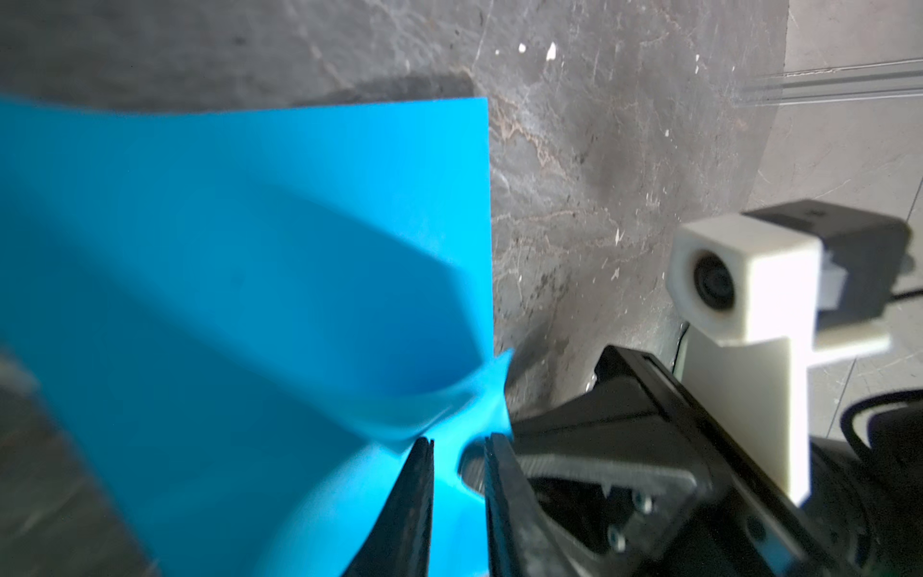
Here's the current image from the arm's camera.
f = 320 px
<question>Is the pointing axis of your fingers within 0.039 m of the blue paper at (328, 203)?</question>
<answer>No</answer>
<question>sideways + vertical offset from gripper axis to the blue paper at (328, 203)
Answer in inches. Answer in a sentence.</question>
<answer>To center the blue paper at (328, 203) on the tool axis, the gripper moves 1.1 in left and 2.7 in up.</answer>
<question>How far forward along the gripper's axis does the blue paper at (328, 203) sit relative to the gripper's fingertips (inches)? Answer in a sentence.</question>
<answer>The fingertips would draw even with the blue paper at (328, 203) after a forward move of 0.3 in.</answer>
